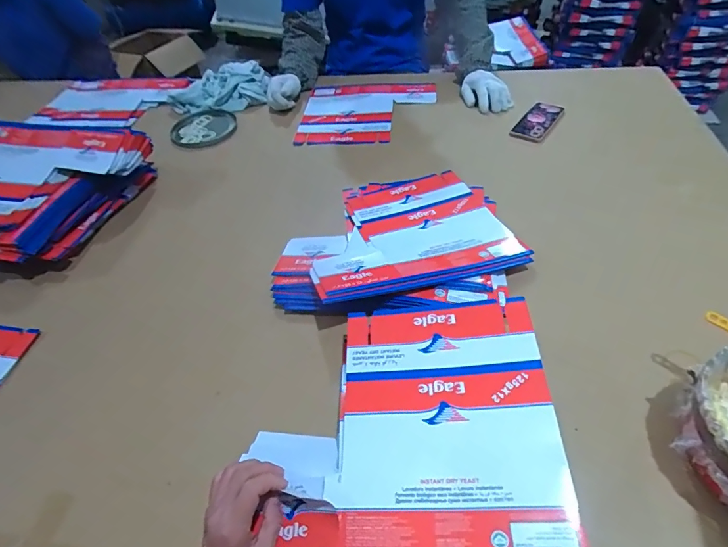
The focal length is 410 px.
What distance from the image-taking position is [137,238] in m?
0.735

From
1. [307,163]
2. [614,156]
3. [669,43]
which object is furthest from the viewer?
[669,43]

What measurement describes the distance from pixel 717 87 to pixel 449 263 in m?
2.158

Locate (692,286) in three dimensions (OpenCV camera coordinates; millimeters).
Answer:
(542, 22, 673)

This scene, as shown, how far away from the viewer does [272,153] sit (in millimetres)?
933

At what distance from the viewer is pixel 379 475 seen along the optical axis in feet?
1.447

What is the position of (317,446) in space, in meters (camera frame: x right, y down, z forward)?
(-0.055, 0.201, 0.474)

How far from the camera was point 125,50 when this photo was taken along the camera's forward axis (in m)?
1.858

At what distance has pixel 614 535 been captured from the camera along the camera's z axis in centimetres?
42.1

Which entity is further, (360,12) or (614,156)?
(360,12)

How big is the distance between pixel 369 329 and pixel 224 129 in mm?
758

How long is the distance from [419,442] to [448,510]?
71 mm

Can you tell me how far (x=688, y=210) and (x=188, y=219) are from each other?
0.922 m

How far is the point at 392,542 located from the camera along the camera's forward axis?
0.404 meters

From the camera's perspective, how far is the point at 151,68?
7.161ft

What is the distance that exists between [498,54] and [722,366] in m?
1.295

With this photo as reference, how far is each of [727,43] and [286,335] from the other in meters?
2.324

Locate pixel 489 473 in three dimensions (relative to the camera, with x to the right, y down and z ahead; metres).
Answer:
(0.131, 0.209, 0.427)

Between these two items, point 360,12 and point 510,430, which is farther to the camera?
point 360,12

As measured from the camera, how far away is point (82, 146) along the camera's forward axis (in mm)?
801

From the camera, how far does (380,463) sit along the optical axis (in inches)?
17.62

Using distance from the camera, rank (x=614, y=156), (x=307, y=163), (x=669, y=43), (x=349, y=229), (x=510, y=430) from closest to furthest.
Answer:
1. (x=510, y=430)
2. (x=349, y=229)
3. (x=614, y=156)
4. (x=307, y=163)
5. (x=669, y=43)

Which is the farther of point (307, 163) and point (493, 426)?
point (307, 163)
